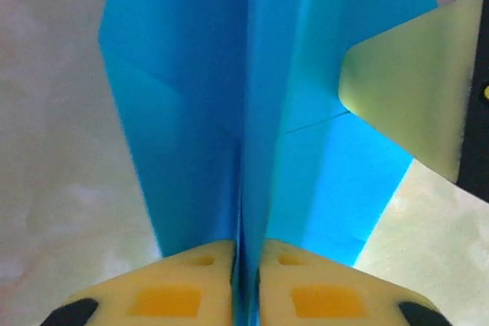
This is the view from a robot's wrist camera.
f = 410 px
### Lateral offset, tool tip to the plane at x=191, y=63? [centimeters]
Best guess: 1.4cm left.

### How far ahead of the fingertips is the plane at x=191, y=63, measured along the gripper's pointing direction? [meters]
0.023m along the approach axis.

